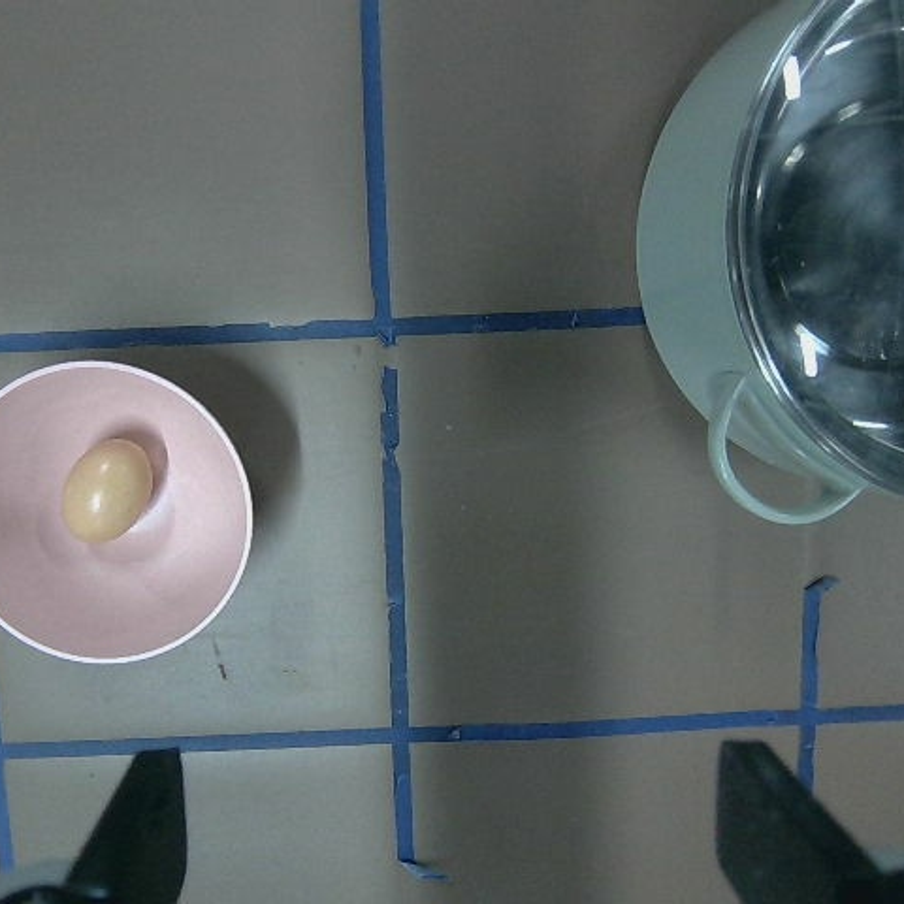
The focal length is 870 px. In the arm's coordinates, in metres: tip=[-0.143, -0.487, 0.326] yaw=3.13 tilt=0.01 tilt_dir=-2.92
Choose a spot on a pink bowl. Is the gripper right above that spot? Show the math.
Pink bowl: pixel (121, 601)
Going straight down, the gripper lands at: (395, 492)
Error right in the image ≈ -0.149 m
Error up in the image ≈ -0.052 m
Image right, in the arm's axes = (cos(yaw), sin(yaw)) = (cos(3.13), sin(3.13)) = (-1.000, 0.012)
Image up, in the arm's axes = (-sin(yaw), cos(yaw)) = (-0.012, -1.000)
Move = error right · image right + error up · image up = -0.149 · (-1.000, 0.012) + (-0.052) · (-0.012, -1.000) = (0.150, 0.050) m
Goal = tip + move = (-0.143, -0.487) + (0.150, 0.050) = (0.007, -0.437) m
Length of the move = √(0.150² + 0.050²) = 0.158 m
Lined up (within 0.02 m)? 0.158 ≥ 0.02, so no
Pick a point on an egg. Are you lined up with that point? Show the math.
Egg: pixel (110, 484)
Going straight down, the gripper lands at: (395, 492)
Error right in the image ≈ -0.148 m
Error up in the image ≈ 0.013 m
Image right, in the arm's axes = (cos(yaw), sin(yaw)) = (cos(3.13), sin(3.13)) = (-1.000, 0.012)
Image up, in the arm's axes = (-sin(yaw), cos(yaw)) = (-0.012, -1.000)
Move = error right · image right + error up · image up = -0.148 · (-1.000, 0.012) + 0.013 · (-0.012, -1.000) = (0.148, -0.015) m
Goal = tip + move = (-0.143, -0.487) + (0.148, -0.015) = (0.005, -0.502) m
Length of the move = √(0.148² + (-0.015)²) = 0.149 m
Lined up (within 0.02 m)? 0.149 ≥ 0.02, so no
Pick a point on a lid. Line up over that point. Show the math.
Lid: pixel (850, 230)
Going straight down, the gripper lands at: (395, 492)
Error right in the image ≈ 0.222 m
Error up in the image ≈ 0.134 m
Image right, in the arm's axes = (cos(yaw), sin(yaw)) = (cos(3.13), sin(3.13)) = (-1.000, 0.012)
Image up, in the arm's axes = (-sin(yaw), cos(yaw)) = (-0.012, -1.000)
Move = error right · image right + error up · image up = 0.222 · (-1.000, 0.012) + 0.134 · (-0.012, -1.000) = (-0.224, -0.131) m
Goal = tip + move = (-0.143, -0.487) + (-0.224, -0.131) = (-0.367, -0.618) m
Length of the move = √((-0.224)² + (-0.131)²) = 0.259 m
Lined up before the move (within 0.02 m)? 0.259 ≥ 0.02, so no
